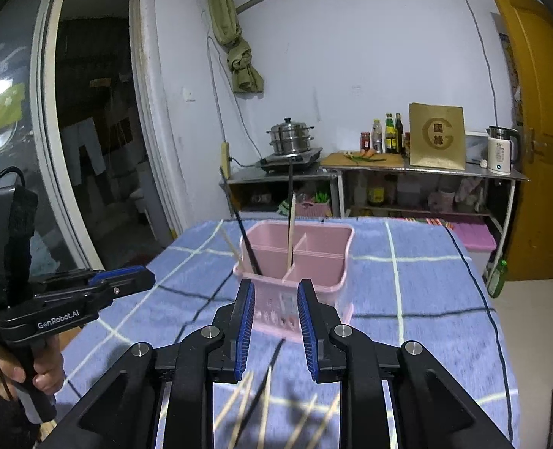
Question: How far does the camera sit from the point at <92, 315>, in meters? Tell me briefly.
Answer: The camera is separated from the point at <92, 315> by 0.114 meters.

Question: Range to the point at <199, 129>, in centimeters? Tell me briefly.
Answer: The distance from the camera to the point at <199, 129> is 124.9 centimeters.

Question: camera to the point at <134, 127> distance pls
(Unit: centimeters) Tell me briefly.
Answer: The point at <134, 127> lies at roughly 235.3 centimeters from the camera.

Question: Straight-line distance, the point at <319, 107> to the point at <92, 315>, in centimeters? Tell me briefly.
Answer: distance from the point at <319, 107> to the point at <92, 315> is roughly 165.4 centimeters

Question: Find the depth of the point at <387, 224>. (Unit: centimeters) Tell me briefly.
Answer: The distance from the camera to the point at <387, 224> is 53.8 centimeters.

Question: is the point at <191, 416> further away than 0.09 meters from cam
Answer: no

